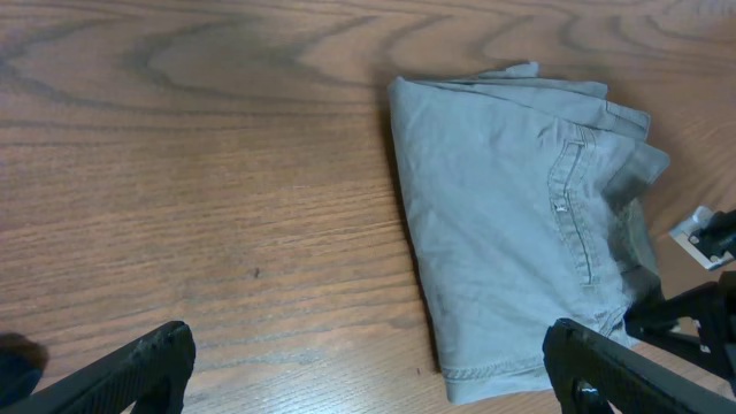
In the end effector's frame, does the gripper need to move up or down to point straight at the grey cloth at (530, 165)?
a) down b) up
a) down
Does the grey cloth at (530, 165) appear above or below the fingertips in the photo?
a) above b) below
a) above
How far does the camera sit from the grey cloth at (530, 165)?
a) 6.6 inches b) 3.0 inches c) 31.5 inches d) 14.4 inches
d) 14.4 inches
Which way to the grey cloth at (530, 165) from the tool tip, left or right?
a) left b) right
b) right
